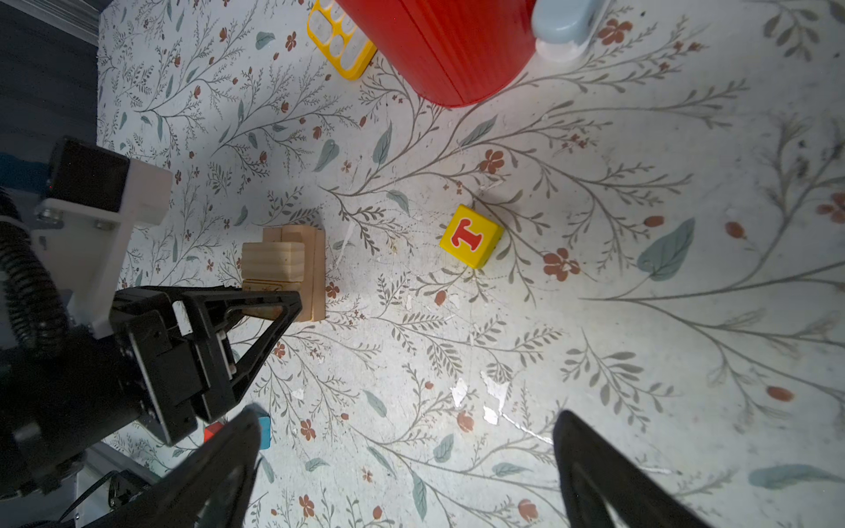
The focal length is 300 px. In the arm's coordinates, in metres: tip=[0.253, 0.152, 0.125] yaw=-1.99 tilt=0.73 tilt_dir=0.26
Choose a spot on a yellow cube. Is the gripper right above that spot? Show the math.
Yellow cube: pixel (472, 236)
Going straight down, the gripper lands at: (490, 352)
Error right in the picture ≈ -0.005 m
Error up in the picture ≈ 0.069 m
Picture right, in the arm's axes = (cos(yaw), sin(yaw)) = (cos(-1.99), sin(-1.99)) = (-0.407, -0.913)
Picture up, in the arm's axes = (-sin(yaw), cos(yaw)) = (0.913, -0.407)
Move = error right × picture right + error up × picture up = -0.005 × (-0.407, -0.913) + 0.069 × (0.913, -0.407) = (0.065, -0.024) m
New position = tip + move = (0.253, 0.152) + (0.065, -0.024) = (0.318, 0.128) m
Distance to move = √(0.065² + (-0.024)²) = 0.069 m
Lined up (within 0.02 m)? 0.069 ≥ 0.02, so no
